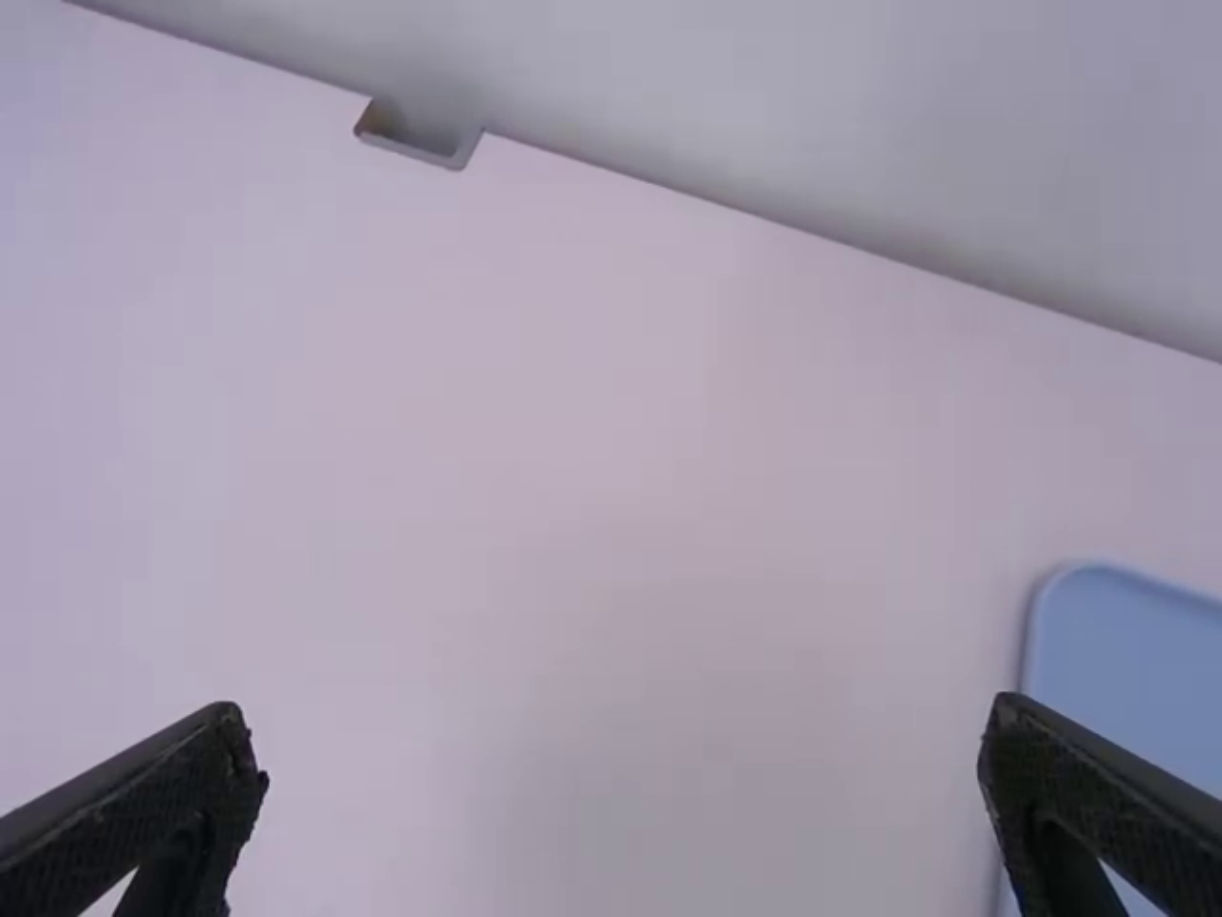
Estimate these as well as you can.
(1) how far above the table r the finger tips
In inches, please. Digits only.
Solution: 8.5
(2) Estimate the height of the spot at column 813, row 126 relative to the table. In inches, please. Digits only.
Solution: 1.8
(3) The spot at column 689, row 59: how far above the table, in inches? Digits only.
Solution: 2.4
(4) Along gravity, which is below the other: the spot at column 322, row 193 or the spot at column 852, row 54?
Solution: spot at column 322, row 193
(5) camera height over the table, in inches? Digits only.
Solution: 12.5
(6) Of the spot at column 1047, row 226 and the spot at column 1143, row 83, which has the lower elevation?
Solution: spot at column 1047, row 226
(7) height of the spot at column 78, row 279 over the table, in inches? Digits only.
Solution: 0.0
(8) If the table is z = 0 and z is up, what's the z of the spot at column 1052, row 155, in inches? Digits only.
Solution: 2.8
